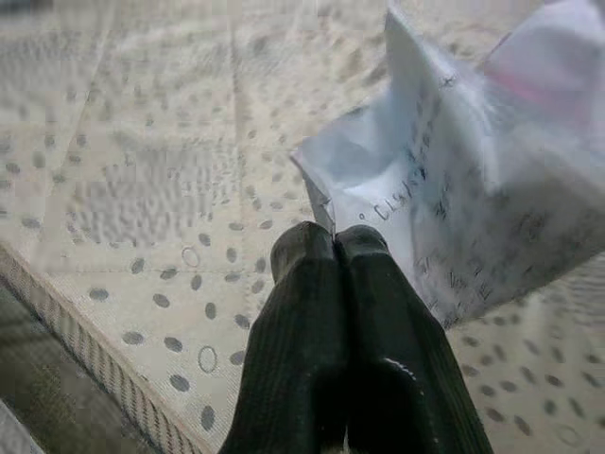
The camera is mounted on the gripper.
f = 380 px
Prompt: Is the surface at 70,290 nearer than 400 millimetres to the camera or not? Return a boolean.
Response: true

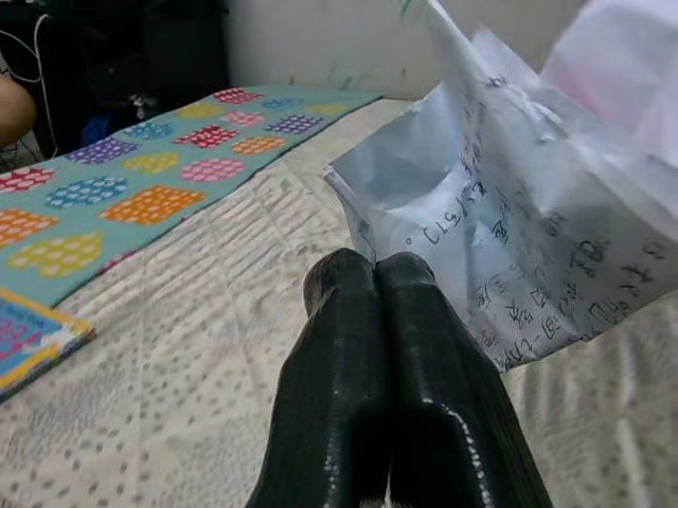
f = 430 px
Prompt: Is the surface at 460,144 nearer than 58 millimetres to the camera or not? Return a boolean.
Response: false

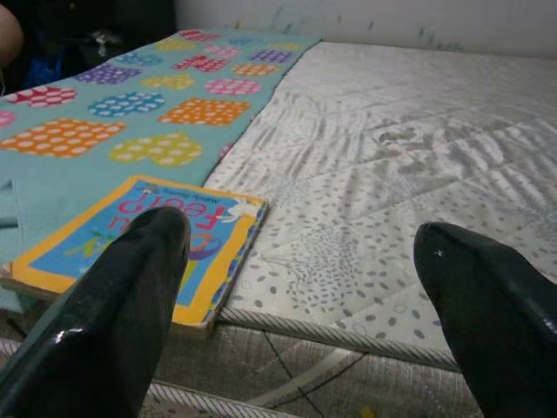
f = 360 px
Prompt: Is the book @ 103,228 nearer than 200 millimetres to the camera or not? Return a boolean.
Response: false

